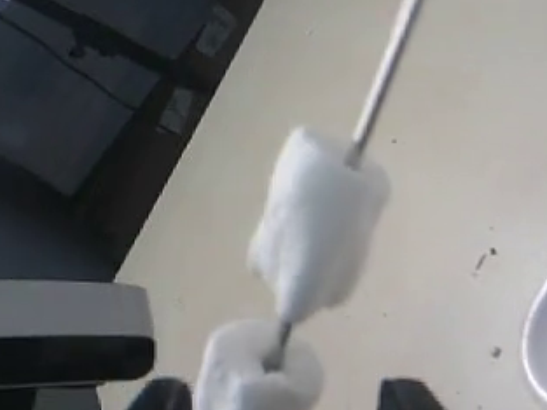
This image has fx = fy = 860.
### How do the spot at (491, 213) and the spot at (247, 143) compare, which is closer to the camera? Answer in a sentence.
Between the spot at (491, 213) and the spot at (247, 143), the one more in the foreground is the spot at (491, 213).

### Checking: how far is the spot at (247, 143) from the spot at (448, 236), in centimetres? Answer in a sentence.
The distance separating the spot at (247, 143) and the spot at (448, 236) is roughly 34.0 centimeters.

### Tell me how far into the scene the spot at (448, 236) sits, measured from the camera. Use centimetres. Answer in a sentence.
The spot at (448, 236) lies at roughly 42.6 centimeters from the camera.

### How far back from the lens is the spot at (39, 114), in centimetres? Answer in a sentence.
The distance from the camera to the spot at (39, 114) is 176.2 centimeters.

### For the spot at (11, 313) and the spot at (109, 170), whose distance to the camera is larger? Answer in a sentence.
In terms of distance to the camera, between the spot at (11, 313) and the spot at (109, 170) the larger belongs to the spot at (109, 170).

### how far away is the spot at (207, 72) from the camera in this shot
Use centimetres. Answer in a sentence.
The distance between the camera and the spot at (207, 72) comes out to 175.7 centimeters.

